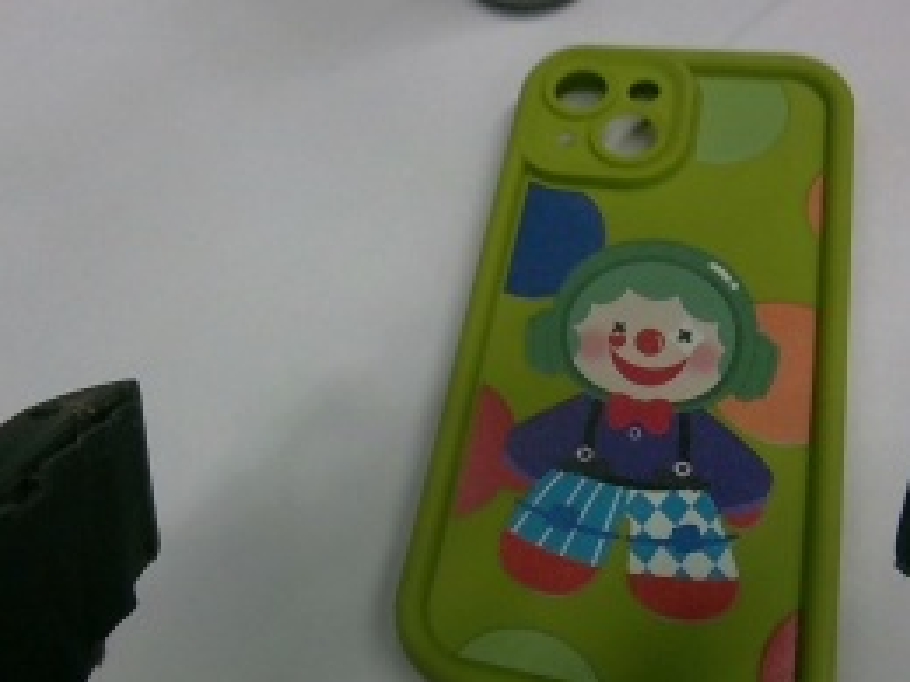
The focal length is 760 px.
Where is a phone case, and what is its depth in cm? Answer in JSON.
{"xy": [617, 589], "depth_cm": 13.4}
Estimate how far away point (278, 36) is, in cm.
22.2
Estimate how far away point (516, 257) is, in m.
0.166
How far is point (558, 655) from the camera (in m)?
0.132
